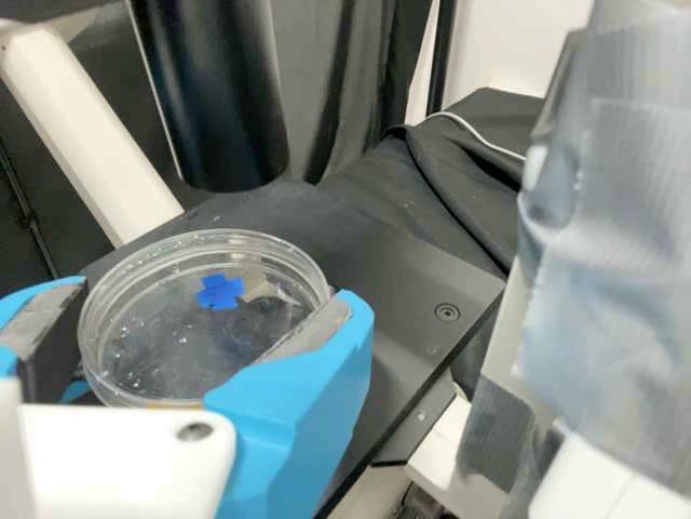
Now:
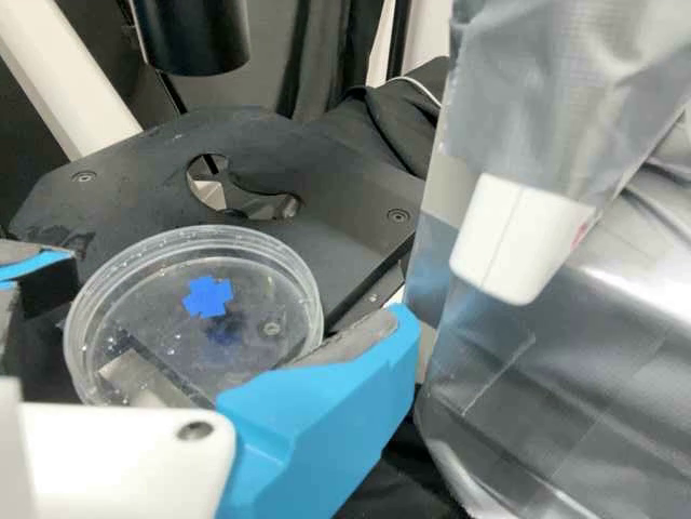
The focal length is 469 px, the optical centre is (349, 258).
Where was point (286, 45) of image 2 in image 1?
[326, 84]
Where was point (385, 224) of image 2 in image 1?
[433, 323]
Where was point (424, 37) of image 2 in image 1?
[467, 65]
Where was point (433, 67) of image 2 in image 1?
[477, 99]
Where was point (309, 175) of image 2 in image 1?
[349, 261]
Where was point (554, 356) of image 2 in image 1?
out of view
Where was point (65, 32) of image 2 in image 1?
[105, 118]
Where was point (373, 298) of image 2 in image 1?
[420, 417]
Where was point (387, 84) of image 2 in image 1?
[427, 121]
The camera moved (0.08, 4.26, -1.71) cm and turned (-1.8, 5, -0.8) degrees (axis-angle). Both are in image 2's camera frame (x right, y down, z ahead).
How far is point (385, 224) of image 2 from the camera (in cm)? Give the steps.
In image 1: (433, 323)
Lens distortion: small
Corrected for the turn = (433, 323) rotated by (1.8, -5, 0.8) degrees = (390, 308)
Shift in y = 308 − 224 = 84 px
Pixels from centre = 308 − 258 = 50 px
Depth = (focal length × move down − pixels from centre × move ahead) / shift = (469 × 4.26 − 50 × (-1.71)) / 84 = (1997.94 − (-85.5)) / 84 = 2083.44 / 84 = 24.8 cm
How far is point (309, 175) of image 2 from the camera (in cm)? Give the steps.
In image 1: (349, 261)
Lens distortion: small
Corrected for the turn = (349, 261) rotated by (1.8, -5, 0.8) degrees = (308, 246)
Shift in y = 246 − 175 = 71 px
Pixels from centre = 246 − 258 = -12 px
Depth = (focal length × move down − pixels from centre × move ahead) / shift = (469 × 4.26 − (-12) × (-1.71)) / 71 = (1997.94 − 20.52) / 71 = 1977.42 / 71 = 27.9 cm
